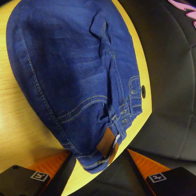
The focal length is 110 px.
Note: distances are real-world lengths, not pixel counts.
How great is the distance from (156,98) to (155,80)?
0.376ft

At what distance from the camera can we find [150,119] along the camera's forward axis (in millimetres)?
569

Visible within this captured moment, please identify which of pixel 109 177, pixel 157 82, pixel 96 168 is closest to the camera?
pixel 96 168

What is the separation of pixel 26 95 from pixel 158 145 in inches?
28.38

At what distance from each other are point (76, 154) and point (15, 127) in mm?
82

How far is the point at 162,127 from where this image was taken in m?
0.51

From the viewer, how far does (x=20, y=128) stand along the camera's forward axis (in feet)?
0.25

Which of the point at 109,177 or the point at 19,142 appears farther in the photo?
the point at 109,177

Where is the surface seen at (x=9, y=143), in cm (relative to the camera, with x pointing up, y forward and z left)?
(-4.6, 6.5, 8.3)

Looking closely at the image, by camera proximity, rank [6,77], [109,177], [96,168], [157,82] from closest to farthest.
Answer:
[6,77] < [96,168] < [109,177] < [157,82]

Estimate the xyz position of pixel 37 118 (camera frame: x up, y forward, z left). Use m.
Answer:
(-0.023, 0.092, 0.061)

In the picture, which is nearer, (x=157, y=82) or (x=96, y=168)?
(x=96, y=168)

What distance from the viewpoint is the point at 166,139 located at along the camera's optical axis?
0.49m

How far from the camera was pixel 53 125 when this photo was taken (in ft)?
0.32

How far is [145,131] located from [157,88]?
0.32 meters

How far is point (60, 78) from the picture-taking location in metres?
0.10

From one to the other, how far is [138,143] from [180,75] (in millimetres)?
551

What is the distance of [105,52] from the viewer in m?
0.16

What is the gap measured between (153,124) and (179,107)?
0.656 feet

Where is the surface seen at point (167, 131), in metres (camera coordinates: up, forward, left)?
(-0.203, 0.484, -0.401)

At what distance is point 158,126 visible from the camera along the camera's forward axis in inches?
20.84

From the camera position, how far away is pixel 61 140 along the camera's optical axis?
0.340ft
